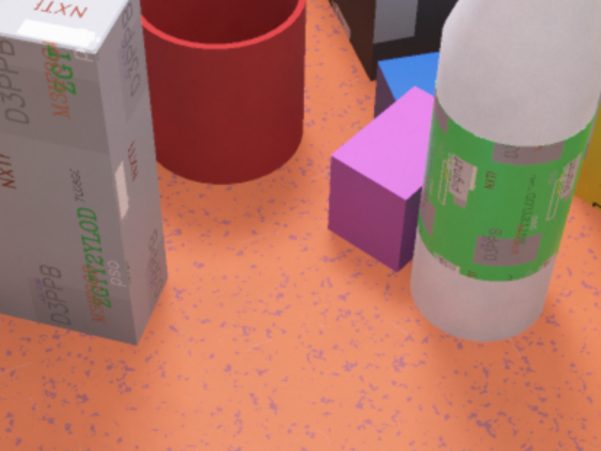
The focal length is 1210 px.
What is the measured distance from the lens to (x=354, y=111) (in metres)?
0.617

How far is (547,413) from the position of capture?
0.494 meters

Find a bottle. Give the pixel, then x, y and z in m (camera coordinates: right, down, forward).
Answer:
[515, 95], at (0.074, -0.045, 0.417)

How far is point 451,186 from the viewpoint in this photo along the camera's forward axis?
46.3cm

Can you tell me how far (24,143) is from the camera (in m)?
0.439

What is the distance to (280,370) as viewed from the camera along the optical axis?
506 millimetres

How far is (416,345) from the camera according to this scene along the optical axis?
516 mm

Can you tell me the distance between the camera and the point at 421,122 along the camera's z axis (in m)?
0.541
